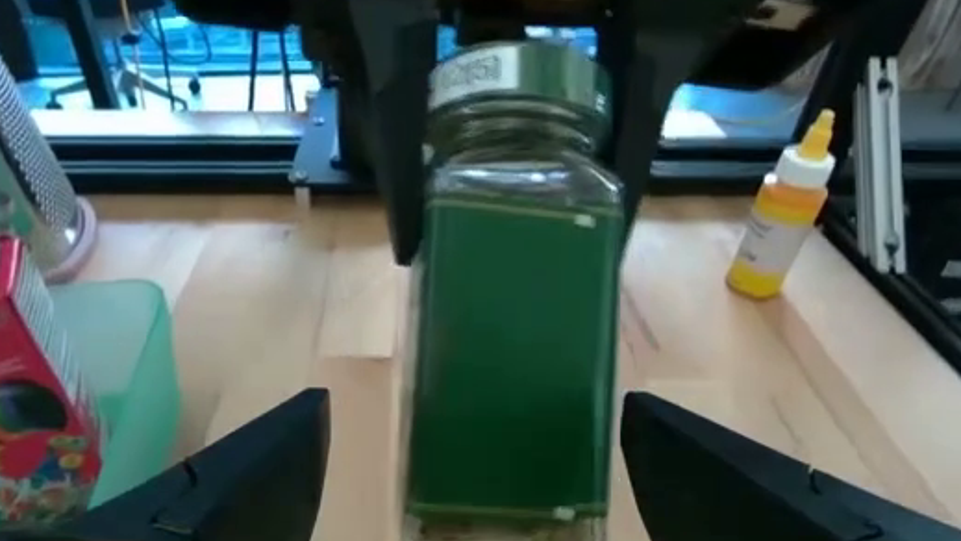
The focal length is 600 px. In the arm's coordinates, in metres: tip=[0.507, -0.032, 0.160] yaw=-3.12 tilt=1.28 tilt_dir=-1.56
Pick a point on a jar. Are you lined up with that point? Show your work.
Jar: pixel (513, 306)
Spot straight below the gripper: (469, 454)
Offset right in the image ~ 0.008 m
Offset up in the image ~ 0.020 m
Image right, in the arm's axes = (cos(yaw), sin(yaw)) = (cos(-3.12), sin(-3.12)) = (-1.000, -0.022)
Image up, in the arm's axes = (-sin(yaw), cos(yaw)) = (0.022, -1.000)
Move = offset right * image right + offset up * image up = 0.008 * (-1.000, -0.022) + 0.020 * (0.022, -1.000) = (-0.008, -0.020) m
Goal = tip + move = (0.507, -0.032) + (-0.008, -0.020) = (0.499, -0.052) m
Distance to move = sqrt((-0.008)**2 + (-0.020)**2) = 0.022 m
Lined up (within 0.02 m)? 0.022 >= 0.02, so no
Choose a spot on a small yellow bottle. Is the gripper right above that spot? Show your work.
Small yellow bottle: pixel (793, 193)
Spot straight below the gripper: (469, 454)
Offset right in the image ~ 0.211 m
Offset up in the image ~ 0.247 m
Image right, in the arm's axes = (cos(yaw), sin(yaw)) = (cos(-3.12), sin(-3.12)) = (-1.000, -0.022)
Image up, in the arm's axes = (-sin(yaw), cos(yaw)) = (0.022, -1.000)
Move = offset right * image right + offset up * image up = 0.211 * (-1.000, -0.022) + 0.247 * (0.022, -1.000) = (-0.206, -0.252) m
Goal = tip + move = (0.507, -0.032) + (-0.206, -0.252) = (0.301, -0.284) m
Distance to move = sqrt((-0.206)**2 + (-0.252)**2) = 0.325 m
Lined up (within 0.02 m)? 0.325 >= 0.02, so no
